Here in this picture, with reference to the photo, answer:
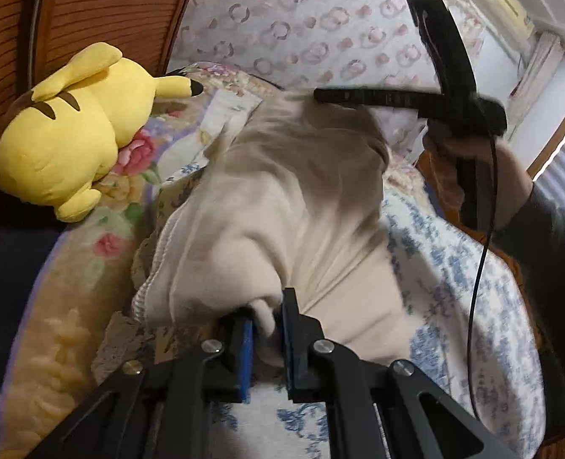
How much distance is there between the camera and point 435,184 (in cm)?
190.5

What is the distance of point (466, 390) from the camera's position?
0.574ft

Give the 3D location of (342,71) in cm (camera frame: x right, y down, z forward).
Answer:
(46.9, -119.2, 166.7)

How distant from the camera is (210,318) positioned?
0.103 meters

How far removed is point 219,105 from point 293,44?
3.926 feet

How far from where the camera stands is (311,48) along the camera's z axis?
5.074ft

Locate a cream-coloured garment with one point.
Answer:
(274, 210)

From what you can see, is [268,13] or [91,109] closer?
[91,109]

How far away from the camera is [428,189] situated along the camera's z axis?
1.372 metres

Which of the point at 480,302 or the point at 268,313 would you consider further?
the point at 480,302

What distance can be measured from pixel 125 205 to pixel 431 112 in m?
0.468

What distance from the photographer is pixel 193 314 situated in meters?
0.104

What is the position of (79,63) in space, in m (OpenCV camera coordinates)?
(-0.360, -0.299, 0.282)

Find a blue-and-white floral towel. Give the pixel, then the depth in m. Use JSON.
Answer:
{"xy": [463, 268], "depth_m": 0.320}

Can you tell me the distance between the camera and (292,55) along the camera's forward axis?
1592 millimetres

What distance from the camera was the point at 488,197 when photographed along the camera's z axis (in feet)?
0.597

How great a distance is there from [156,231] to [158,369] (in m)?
0.314

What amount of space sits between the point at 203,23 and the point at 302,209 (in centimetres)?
200.9

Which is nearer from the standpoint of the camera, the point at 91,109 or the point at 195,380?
the point at 195,380
